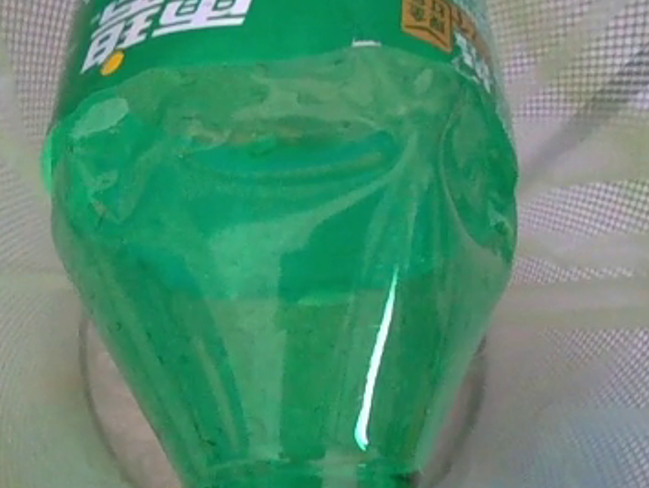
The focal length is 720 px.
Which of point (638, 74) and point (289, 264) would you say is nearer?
point (289, 264)

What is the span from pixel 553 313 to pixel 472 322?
23.3 centimetres

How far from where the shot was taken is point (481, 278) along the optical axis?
8.2 centimetres

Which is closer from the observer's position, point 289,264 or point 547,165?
point 289,264

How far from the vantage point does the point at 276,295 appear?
6.9 cm

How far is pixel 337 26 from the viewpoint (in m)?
0.075

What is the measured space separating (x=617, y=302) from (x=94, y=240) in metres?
0.230

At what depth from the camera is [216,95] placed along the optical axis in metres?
0.073

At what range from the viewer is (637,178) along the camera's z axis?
258 millimetres

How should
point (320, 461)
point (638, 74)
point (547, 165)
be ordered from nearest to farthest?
point (320, 461)
point (638, 74)
point (547, 165)

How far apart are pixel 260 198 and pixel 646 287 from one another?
0.710 ft

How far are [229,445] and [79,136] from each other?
3.7 cm

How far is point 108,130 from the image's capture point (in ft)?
0.251

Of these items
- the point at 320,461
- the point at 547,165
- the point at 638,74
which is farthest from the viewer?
the point at 547,165

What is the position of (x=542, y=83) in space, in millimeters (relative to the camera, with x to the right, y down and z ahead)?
(83, -62, 281)

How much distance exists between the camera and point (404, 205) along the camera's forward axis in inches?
2.92

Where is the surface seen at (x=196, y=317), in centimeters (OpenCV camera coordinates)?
(-1.2, 0.7, 7.0)

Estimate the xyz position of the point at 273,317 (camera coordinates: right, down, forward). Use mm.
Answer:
(-5, 7, 69)

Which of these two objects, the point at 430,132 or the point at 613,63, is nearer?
the point at 430,132

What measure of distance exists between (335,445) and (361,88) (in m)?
0.036

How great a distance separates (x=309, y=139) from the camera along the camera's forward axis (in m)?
0.072

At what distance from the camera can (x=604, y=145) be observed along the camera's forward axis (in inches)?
10.60

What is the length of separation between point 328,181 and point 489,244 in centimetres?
2.3
